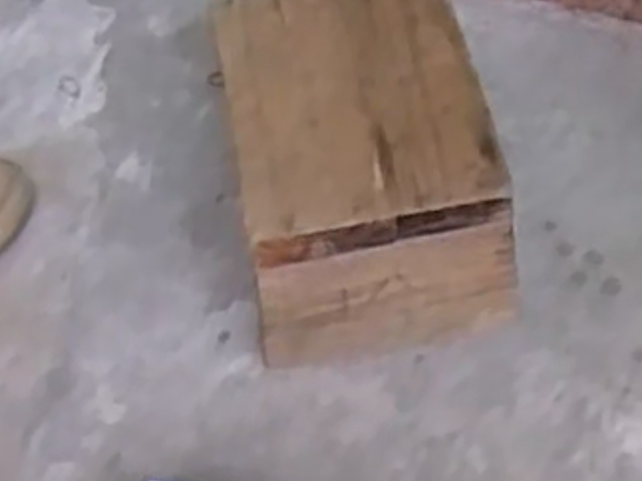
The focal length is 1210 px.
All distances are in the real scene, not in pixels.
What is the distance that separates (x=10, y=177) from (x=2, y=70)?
141 millimetres

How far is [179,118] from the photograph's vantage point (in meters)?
1.02

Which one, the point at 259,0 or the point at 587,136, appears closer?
the point at 259,0

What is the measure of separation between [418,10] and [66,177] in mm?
331

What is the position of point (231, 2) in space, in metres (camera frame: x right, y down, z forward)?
(-0.064, -0.170, 0.875)

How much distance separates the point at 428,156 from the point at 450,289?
0.313ft

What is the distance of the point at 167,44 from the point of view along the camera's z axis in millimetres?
1060

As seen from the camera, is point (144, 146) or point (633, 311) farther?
point (144, 146)

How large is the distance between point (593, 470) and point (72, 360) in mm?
385

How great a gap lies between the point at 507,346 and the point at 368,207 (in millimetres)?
167

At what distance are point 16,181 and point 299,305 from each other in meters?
0.29

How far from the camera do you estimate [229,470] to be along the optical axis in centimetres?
83.2

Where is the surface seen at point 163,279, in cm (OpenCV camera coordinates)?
(-12.0, 3.0, 93.5)

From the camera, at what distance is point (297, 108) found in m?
0.81

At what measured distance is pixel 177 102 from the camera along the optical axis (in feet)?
3.38

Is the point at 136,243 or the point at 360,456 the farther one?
the point at 136,243

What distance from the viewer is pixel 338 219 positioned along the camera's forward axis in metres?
0.76

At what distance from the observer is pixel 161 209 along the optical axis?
971 mm

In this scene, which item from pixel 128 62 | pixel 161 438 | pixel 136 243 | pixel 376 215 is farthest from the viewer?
pixel 128 62

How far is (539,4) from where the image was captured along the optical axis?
1.03 meters

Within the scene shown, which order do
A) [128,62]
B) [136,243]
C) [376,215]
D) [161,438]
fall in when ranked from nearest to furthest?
[376,215] → [161,438] → [136,243] → [128,62]

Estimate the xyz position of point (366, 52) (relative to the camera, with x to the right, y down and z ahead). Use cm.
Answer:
(3.2, -12.9, 83.6)

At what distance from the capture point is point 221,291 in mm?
919
